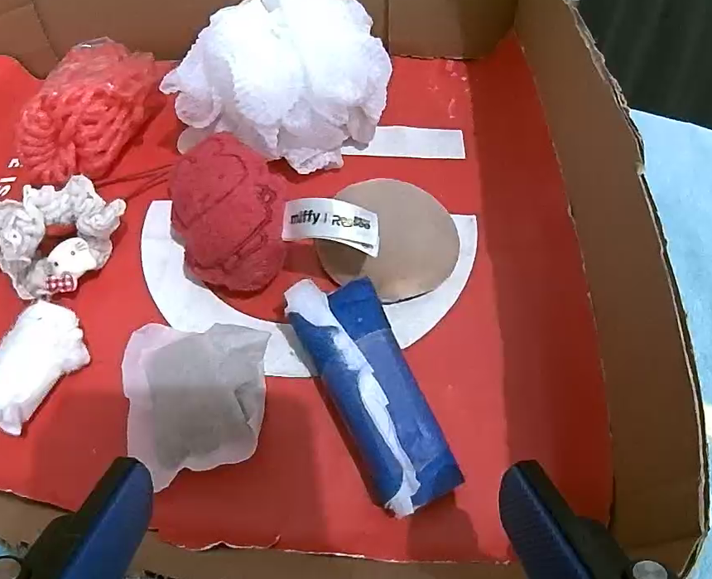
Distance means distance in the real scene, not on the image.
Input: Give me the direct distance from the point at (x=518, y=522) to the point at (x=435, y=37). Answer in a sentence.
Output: The distance from the point at (x=518, y=522) to the point at (x=435, y=37) is 0.245 m.
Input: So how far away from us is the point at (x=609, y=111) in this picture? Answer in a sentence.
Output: From the lens, the point at (x=609, y=111) is about 0.136 m away.
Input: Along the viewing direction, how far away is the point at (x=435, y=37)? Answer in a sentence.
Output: The camera sees the point at (x=435, y=37) at a depth of 0.255 m.
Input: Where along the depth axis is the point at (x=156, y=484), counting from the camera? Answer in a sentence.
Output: In camera coordinates, the point at (x=156, y=484) has a depth of 0.141 m.
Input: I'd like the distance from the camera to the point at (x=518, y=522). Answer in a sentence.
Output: From where the picture was taken, the point at (x=518, y=522) is about 0.097 m away.
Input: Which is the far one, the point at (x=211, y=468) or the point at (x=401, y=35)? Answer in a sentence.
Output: Of the point at (x=211, y=468) and the point at (x=401, y=35), the one farther from the camera is the point at (x=401, y=35).
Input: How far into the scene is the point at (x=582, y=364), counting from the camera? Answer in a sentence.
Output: The distance between the lens and the point at (x=582, y=364) is 0.144 m.
